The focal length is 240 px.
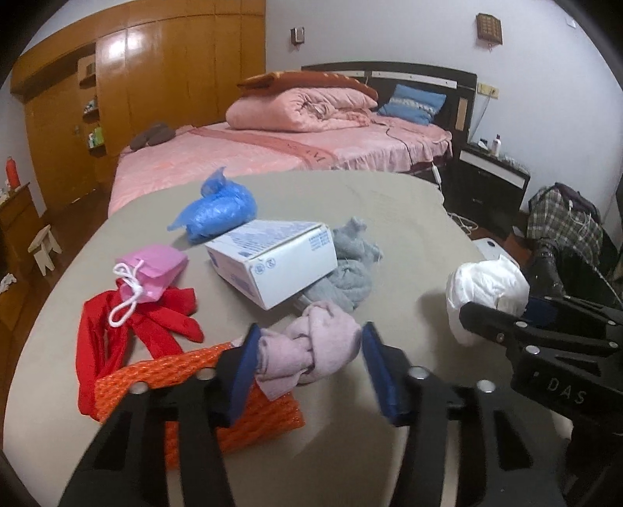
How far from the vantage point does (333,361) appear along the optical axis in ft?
0.363

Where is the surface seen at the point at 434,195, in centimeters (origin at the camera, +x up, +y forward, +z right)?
(12.2, 36.2, 21.4)

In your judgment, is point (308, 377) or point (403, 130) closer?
point (308, 377)

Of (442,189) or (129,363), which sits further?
(442,189)

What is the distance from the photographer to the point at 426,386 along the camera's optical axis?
6.6 cm

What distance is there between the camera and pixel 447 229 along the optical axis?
10.53 inches

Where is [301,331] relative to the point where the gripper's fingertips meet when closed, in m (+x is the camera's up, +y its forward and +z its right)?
(0.001, -0.012, -0.005)

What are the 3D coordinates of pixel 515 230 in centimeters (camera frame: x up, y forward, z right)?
(25.5, 123.1, 146.2)

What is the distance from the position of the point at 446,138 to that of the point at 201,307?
1697 mm

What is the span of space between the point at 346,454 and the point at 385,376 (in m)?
0.065

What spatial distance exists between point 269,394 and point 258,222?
13.7cm

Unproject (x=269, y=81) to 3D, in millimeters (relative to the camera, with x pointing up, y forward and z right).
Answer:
(803, 803, -184)

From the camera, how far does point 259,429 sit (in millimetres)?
98

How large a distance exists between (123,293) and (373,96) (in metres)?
1.499

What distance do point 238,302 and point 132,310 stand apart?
8.4 cm

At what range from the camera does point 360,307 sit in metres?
0.176

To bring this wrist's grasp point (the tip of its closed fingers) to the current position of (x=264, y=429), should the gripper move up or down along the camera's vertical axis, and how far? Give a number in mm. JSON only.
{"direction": "down", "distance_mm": 49}

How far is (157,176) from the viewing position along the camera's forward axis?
24.01 inches

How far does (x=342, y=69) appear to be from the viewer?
5.643 ft

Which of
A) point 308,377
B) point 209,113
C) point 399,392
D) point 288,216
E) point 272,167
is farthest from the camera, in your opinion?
point 209,113

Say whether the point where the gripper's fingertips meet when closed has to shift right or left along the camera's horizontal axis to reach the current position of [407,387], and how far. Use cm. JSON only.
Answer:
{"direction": "right", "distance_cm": 3.4}

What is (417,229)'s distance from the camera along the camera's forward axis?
26.0cm

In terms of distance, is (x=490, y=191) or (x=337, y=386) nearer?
(x=337, y=386)

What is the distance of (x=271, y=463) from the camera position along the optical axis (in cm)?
9.3

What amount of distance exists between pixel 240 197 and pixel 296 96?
0.915m

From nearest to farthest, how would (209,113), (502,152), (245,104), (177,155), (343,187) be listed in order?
(343,187), (177,155), (245,104), (502,152), (209,113)

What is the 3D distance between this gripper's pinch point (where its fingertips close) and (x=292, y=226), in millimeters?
65
